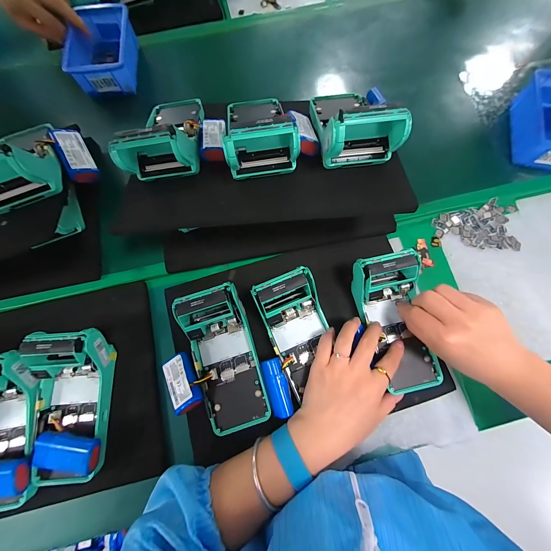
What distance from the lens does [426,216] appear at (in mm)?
386

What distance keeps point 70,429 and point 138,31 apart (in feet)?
2.255

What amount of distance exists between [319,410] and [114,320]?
0.985 ft

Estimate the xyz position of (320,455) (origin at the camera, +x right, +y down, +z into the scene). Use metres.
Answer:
(0.045, 0.181, 0.246)

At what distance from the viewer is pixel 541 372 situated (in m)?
0.243

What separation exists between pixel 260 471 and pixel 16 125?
1.034 meters

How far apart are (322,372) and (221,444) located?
0.190 m

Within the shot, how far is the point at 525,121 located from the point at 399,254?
337 mm

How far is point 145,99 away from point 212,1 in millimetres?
258

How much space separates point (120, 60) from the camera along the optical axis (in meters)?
0.399

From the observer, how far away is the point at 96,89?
42.2 centimetres

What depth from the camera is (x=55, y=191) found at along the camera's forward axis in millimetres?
292

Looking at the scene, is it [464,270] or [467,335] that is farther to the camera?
[464,270]

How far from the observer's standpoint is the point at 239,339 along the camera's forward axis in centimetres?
32.8

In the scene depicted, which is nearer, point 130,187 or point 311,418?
point 311,418

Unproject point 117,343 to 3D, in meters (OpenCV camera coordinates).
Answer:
(-0.218, 0.093, 0.338)

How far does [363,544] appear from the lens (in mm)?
170

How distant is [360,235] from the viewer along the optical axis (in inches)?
13.62

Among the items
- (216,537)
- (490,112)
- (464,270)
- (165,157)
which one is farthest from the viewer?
(490,112)

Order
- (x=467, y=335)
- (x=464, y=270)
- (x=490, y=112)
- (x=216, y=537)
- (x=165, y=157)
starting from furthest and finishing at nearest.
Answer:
1. (x=490, y=112)
2. (x=464, y=270)
3. (x=165, y=157)
4. (x=467, y=335)
5. (x=216, y=537)

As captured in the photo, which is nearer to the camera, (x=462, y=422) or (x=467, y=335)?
(x=467, y=335)

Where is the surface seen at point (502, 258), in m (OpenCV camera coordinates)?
(0.346, -0.025, 0.375)

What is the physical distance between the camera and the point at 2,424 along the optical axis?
0.304 metres
